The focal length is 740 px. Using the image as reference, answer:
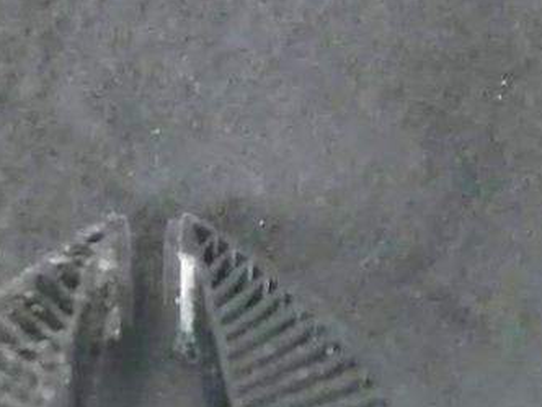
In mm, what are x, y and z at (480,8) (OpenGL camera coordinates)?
(43, 41, -157)

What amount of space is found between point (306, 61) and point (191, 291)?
0.054 meters

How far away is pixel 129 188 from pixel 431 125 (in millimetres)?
64

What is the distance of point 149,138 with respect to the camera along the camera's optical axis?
5.24 inches

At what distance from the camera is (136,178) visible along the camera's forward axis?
0.133 metres

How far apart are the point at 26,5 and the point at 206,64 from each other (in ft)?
0.112

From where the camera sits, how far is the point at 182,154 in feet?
0.445

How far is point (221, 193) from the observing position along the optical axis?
139mm

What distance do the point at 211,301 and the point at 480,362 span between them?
0.263 ft

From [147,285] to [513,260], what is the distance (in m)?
0.080

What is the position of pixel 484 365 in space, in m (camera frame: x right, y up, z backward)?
(0.044, -0.033, -0.165)

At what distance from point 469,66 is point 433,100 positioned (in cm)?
1.1

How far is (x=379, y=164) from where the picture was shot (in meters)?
0.151

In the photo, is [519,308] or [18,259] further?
[519,308]

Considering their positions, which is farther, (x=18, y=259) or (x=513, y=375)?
(x=513, y=375)

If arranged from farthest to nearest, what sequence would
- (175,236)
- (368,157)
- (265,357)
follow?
(368,157) > (175,236) > (265,357)

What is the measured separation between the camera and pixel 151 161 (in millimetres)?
134

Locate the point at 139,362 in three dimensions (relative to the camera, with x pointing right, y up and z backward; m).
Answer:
(-0.024, -0.028, -0.135)

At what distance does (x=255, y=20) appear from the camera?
13.9 cm

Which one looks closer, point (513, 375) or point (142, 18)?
point (142, 18)

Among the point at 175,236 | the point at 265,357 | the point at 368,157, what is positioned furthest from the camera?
the point at 368,157

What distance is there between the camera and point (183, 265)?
4.50 inches

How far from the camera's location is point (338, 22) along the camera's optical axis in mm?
145
